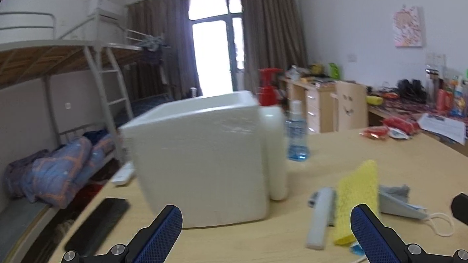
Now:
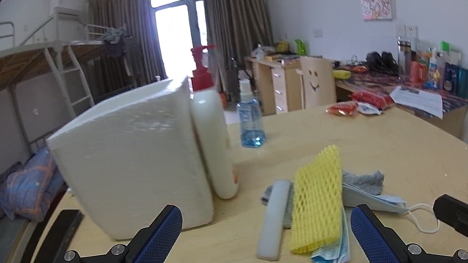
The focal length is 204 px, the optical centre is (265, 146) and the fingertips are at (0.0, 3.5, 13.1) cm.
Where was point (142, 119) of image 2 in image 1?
[226, 123]
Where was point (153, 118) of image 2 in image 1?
[235, 123]
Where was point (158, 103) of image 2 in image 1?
[243, 111]
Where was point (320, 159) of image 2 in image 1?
[361, 170]
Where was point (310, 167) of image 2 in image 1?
[352, 176]
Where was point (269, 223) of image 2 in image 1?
[317, 220]
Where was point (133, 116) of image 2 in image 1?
[220, 119]
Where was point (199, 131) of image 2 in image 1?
[266, 140]
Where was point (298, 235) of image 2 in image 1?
[340, 230]
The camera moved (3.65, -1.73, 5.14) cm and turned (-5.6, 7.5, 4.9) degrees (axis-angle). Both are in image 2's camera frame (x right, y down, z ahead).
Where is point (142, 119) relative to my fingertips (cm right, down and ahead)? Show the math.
Match in image 1: (226, 123)
Lens distortion: too large to triangulate
Estimated depth ~ 15.5 cm
Right of the camera ~ -10.9 cm
Down from the camera ~ -2.4 cm
Offset = (right, down, depth) - fingertips = (-10.9, -2.4, 15.5) - (0.0, 3.5, 13.1) = (-10.9, -5.9, 2.4) cm
Would the fingertips close on that exact spot? no
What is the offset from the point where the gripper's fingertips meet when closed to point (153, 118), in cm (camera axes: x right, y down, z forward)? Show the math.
Match in image 1: (235, 123)
Lens distortion: too large to triangulate
Estimated depth ~ 15.9 cm
Right of the camera ~ -9.9 cm
Down from the camera ~ -2.5 cm
Offset = (right, down, depth) - fingertips = (-9.9, -2.5, 15.9) - (0.0, 3.5, 13.1) = (-9.9, -6.0, 2.8) cm
Would the fingertips close on that exact spot? no
